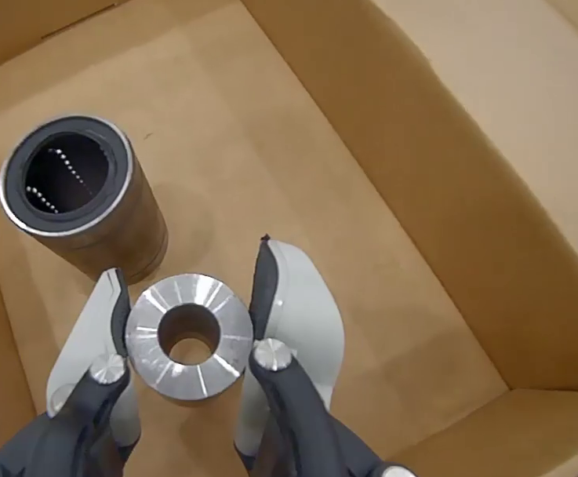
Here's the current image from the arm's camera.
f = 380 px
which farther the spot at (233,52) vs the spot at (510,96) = spot at (233,52)
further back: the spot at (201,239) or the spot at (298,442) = spot at (201,239)
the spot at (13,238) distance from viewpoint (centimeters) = 18
